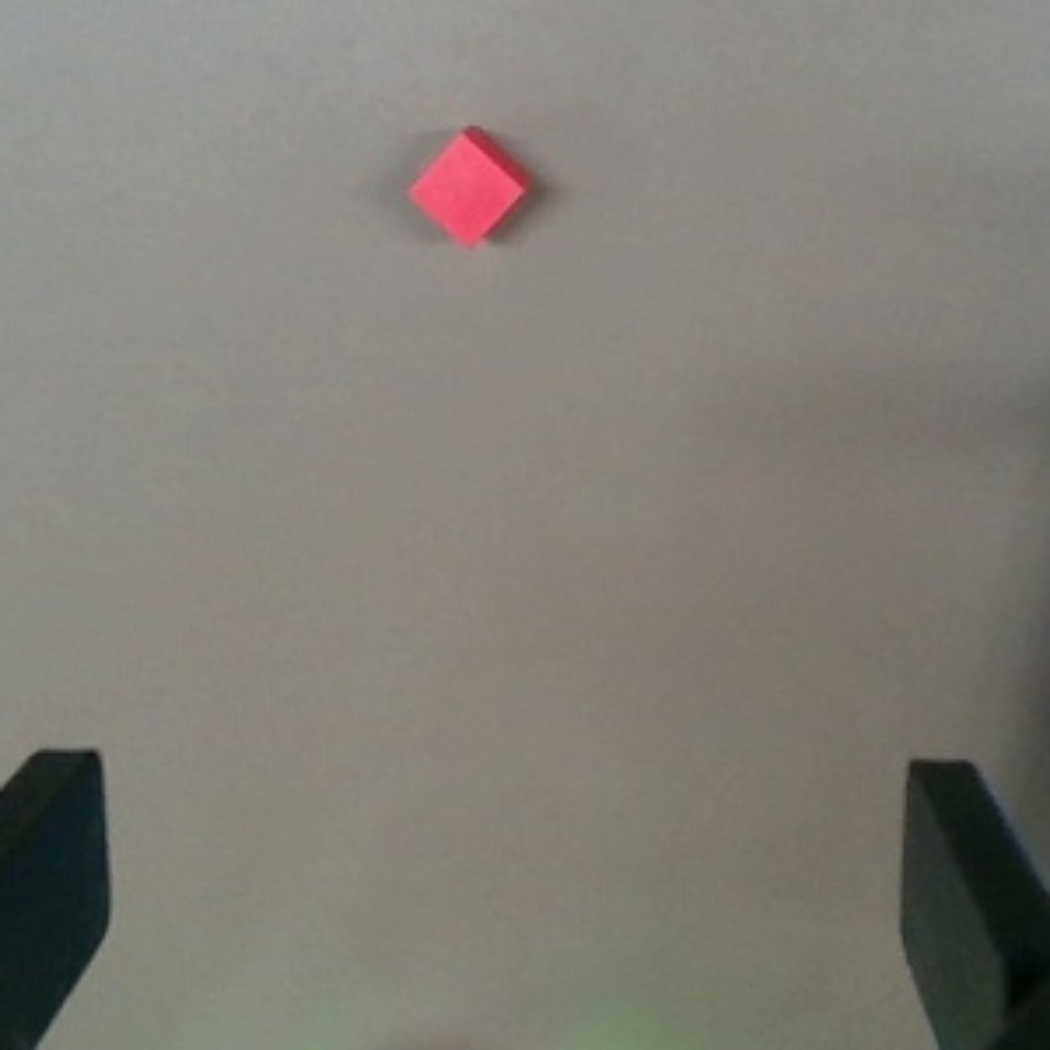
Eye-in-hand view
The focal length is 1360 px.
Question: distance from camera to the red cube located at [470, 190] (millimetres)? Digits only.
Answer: 551

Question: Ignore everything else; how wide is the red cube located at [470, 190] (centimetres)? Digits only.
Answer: 3.5

